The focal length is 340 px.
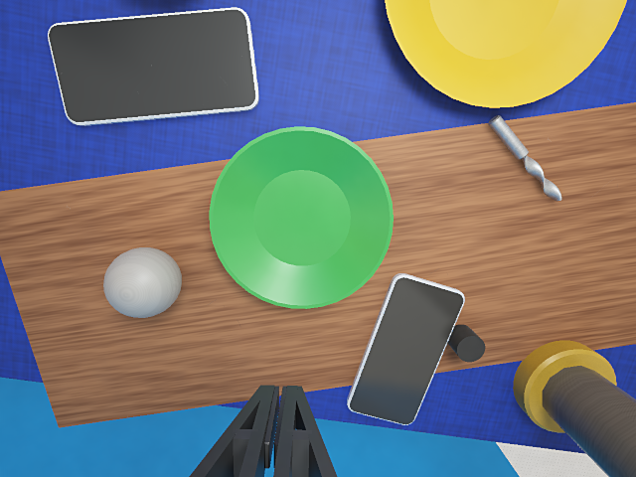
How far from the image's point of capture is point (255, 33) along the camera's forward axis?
272 millimetres

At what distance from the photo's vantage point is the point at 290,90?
0.282 metres

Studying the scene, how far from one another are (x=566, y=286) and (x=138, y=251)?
0.381 meters

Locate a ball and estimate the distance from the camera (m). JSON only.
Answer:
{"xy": [142, 282], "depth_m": 0.254}

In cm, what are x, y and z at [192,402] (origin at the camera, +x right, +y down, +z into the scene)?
(-12.3, 16.1, 33.5)

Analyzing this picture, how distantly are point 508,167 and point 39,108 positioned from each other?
1.295 ft

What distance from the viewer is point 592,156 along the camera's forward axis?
30.1 centimetres

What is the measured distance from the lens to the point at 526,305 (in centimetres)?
32.7

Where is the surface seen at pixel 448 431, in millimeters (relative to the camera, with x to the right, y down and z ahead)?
(134, 199, 353)

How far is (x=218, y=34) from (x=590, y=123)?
31.8 cm

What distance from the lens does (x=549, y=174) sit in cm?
30.2

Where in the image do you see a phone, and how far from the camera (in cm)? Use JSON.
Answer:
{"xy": [404, 349], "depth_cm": 32.3}

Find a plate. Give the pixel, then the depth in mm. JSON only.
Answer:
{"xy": [301, 218], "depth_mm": 298}

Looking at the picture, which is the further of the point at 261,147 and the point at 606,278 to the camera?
the point at 606,278

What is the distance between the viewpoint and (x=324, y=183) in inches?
11.53

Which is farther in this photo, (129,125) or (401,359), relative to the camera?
(401,359)

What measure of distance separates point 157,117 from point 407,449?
800 millimetres

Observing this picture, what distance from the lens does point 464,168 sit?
0.980ft

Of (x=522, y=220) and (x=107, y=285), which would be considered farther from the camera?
(x=522, y=220)

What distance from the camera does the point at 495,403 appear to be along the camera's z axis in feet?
1.144

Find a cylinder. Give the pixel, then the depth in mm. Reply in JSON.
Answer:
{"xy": [466, 343], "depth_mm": 307}
